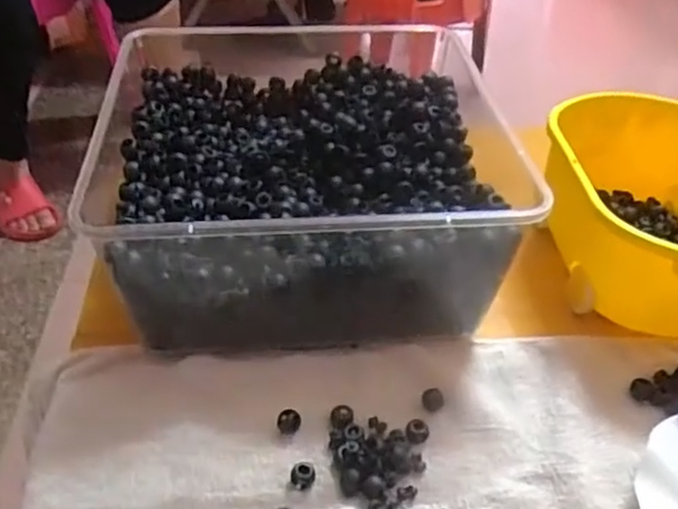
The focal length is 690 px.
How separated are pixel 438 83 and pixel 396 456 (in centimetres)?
33.4

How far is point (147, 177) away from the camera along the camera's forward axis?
527 mm

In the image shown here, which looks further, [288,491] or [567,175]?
[567,175]

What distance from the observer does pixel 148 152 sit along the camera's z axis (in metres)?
0.550

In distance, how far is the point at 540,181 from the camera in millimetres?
451

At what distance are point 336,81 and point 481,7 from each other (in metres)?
1.252

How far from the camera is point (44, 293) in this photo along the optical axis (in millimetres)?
1300

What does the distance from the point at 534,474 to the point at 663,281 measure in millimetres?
164

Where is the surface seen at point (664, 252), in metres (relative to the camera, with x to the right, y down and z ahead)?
(0.225, -0.002, 0.476)

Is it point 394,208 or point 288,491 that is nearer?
point 288,491

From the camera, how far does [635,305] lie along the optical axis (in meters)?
0.513

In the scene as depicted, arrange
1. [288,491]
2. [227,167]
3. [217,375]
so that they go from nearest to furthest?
[288,491] < [217,375] < [227,167]

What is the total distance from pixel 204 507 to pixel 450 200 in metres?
0.283

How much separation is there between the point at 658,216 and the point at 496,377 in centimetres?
24.9

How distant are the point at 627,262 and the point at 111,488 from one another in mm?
387

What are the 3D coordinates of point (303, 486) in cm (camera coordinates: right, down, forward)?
(-2.3, 14.7, 43.6)

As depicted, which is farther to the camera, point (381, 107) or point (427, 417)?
point (381, 107)

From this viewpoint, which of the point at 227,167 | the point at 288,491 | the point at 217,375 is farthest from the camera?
the point at 227,167

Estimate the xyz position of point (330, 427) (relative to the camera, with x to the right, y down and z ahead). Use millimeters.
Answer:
(-6, 117, 465)

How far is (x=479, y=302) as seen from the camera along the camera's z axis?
1.641 feet

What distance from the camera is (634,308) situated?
516 millimetres

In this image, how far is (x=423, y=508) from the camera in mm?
424

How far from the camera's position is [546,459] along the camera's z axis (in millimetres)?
454
